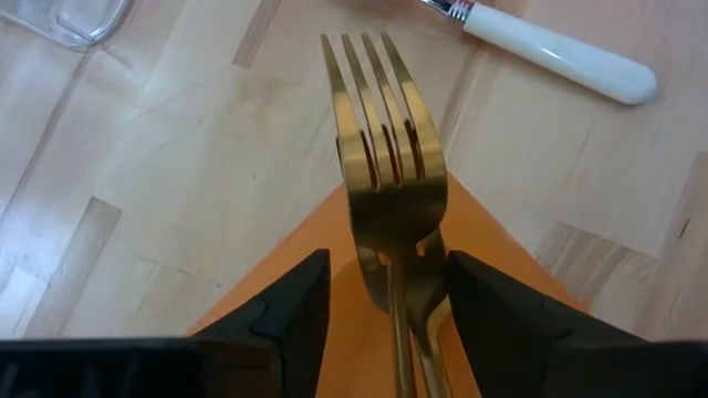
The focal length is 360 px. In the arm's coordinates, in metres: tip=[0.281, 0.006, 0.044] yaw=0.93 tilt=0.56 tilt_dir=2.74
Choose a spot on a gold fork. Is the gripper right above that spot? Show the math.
Gold fork: pixel (386, 176)
Where the gripper would land: (390, 264)
Offset right in the image ≈ 0.001 m
Offset up in the image ≈ 0.020 m
Image right, in the arm's axes = (cos(yaw), sin(yaw)) = (cos(0.93), sin(0.93)) = (0.598, 0.802)
Image up, in the arm's axes = (-sin(yaw), cos(yaw)) = (-0.802, 0.598)
Move = offset right × image right + offset up × image up = 0.001 × (0.598, 0.802) + 0.020 × (-0.802, 0.598) = (-0.015, 0.013) m
Target = tip + move = (0.281, 0.006) + (-0.015, 0.013) = (0.266, 0.019) m
Distance to move = √((-0.015)² + 0.013²) = 0.01985 m
Lined up (within 0.02 m)? 0.01985 < 0.02, so yes
